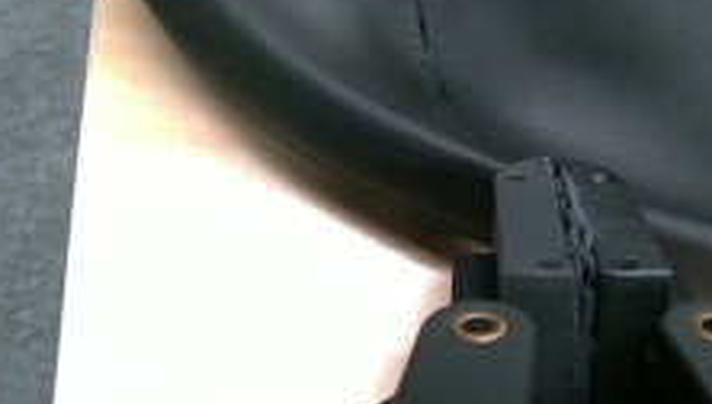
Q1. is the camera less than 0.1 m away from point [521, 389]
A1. Yes

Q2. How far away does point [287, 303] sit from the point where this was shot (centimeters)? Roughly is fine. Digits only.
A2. 12

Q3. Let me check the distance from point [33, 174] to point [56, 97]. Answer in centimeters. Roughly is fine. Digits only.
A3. 9

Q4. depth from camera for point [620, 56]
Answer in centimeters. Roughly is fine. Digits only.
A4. 15

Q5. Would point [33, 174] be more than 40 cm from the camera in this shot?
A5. Yes

